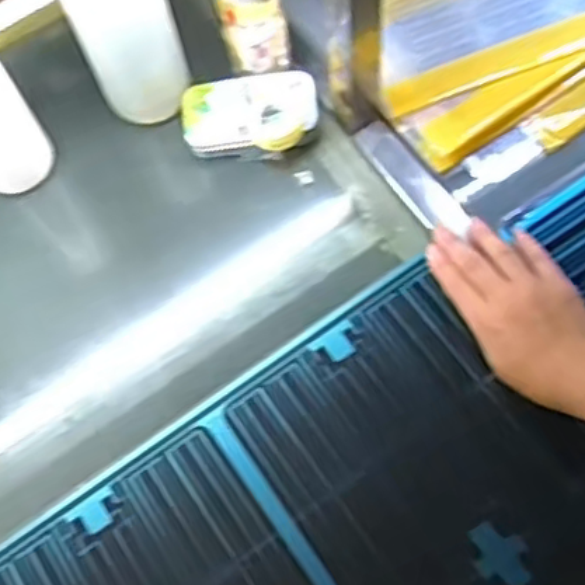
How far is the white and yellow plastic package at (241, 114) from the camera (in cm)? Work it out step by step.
Endpoints: (181, 125), (319, 107)
Actual size ≈ 12.0 cm
Size in the image = √((319 - 181)² + (125 - 107)²) = 139 px
Focal length ≈ 820 px
Depth = focal length × actual size / size in the image = 820 × 12.0 / 139 = 70.8 cm
